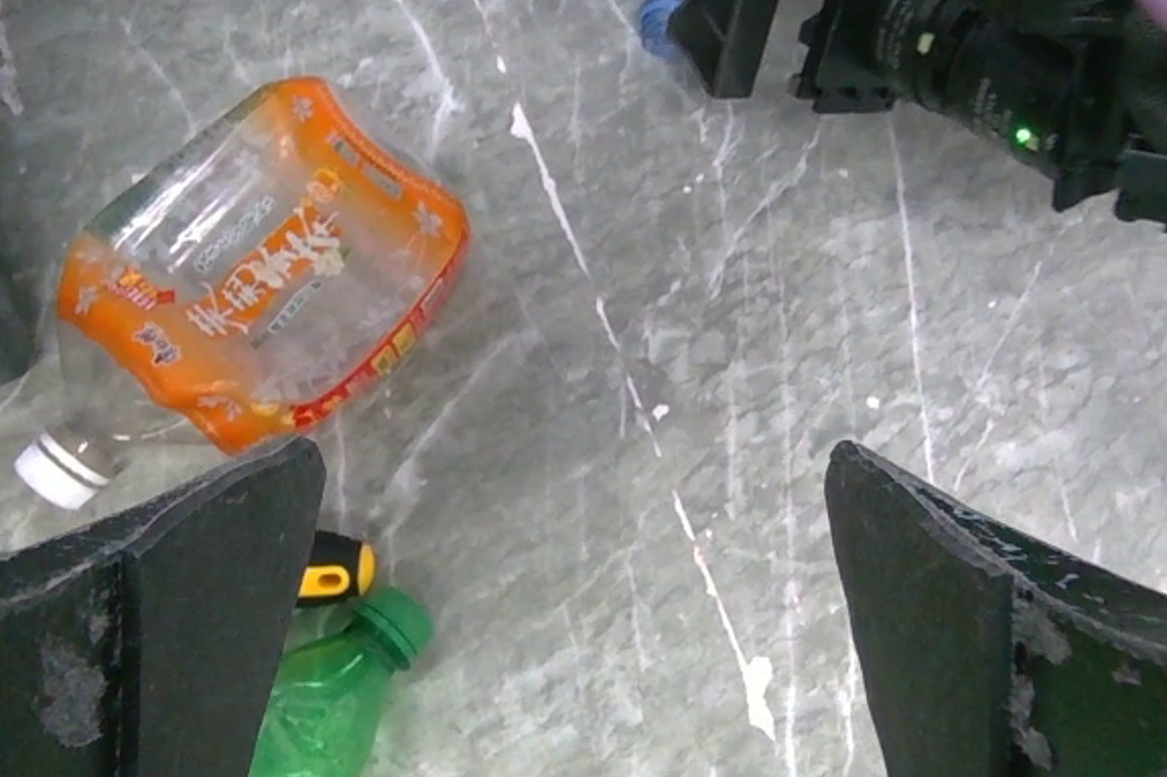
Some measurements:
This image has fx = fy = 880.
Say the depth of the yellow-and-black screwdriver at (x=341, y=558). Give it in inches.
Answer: 13.4 inches
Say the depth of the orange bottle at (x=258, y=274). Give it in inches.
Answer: 13.8 inches
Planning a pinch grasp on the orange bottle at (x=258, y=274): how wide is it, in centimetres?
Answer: 12.0 centimetres
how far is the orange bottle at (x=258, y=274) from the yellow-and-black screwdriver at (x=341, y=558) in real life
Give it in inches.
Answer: 4.6 inches
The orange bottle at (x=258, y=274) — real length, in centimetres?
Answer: 19.3 centimetres
